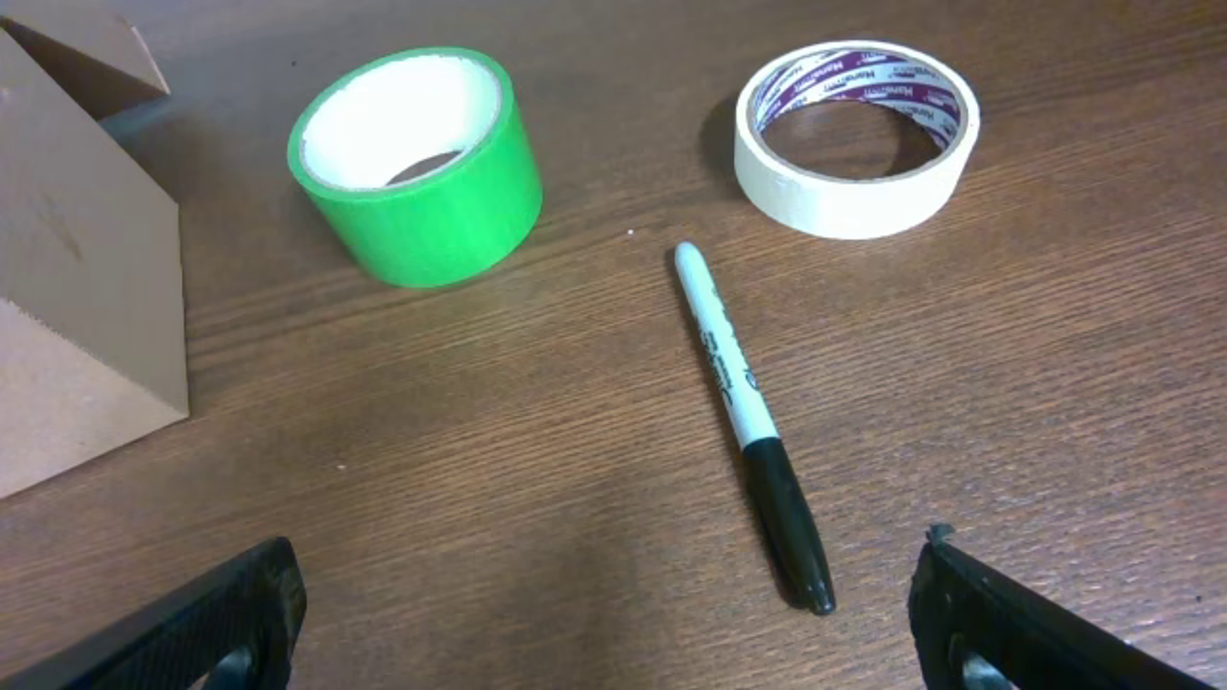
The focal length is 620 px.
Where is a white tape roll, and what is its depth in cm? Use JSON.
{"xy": [875, 73], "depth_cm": 26.4}
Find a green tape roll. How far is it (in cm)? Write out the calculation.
Position in the image: (418, 106)
Edges: (381, 60), (447, 282)
Size in the image = √((447 − 381)² + (282 − 60)²) = 232 px
Actual size ≈ 9.6 cm
Depth = focal length × actual size / size in the image = 620 × 9.6 / 232 = 25.7 cm
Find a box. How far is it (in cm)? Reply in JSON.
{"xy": [91, 271], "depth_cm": 21.8}
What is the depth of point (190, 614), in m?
0.07
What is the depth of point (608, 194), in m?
0.27
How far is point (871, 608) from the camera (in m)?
0.17
